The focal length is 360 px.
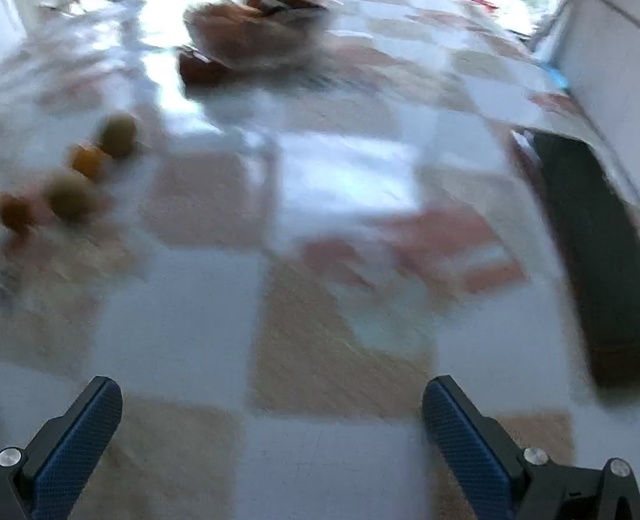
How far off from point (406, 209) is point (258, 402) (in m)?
0.107

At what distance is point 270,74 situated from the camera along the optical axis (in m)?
0.235

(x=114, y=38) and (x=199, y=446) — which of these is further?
(x=114, y=38)

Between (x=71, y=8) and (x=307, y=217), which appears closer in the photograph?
(x=307, y=217)

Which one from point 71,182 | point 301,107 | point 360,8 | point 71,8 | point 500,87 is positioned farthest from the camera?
point 71,8

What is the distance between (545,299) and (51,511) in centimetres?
19.1

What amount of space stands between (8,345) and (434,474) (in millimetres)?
185

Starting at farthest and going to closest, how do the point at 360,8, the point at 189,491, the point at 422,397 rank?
the point at 360,8
the point at 422,397
the point at 189,491

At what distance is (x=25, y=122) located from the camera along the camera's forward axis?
218 mm

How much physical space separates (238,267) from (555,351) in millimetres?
141

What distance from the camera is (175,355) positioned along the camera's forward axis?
4.74 inches

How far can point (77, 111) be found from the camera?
0.717 ft

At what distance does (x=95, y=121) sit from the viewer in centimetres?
20.7

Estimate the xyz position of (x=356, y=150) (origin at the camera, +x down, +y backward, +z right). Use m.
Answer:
(-0.059, -0.187, 0.021)

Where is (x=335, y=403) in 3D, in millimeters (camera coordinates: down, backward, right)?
(48, -115, 6)

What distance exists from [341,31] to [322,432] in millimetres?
331

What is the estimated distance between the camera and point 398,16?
1.084 feet

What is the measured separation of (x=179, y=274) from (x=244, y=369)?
5.0 cm

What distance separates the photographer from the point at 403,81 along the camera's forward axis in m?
0.237

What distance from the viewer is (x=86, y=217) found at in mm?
156

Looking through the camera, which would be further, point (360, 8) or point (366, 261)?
point (360, 8)

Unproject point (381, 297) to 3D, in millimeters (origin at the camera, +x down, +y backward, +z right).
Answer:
(14, -138, 24)

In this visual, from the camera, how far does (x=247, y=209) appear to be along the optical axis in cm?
16.0
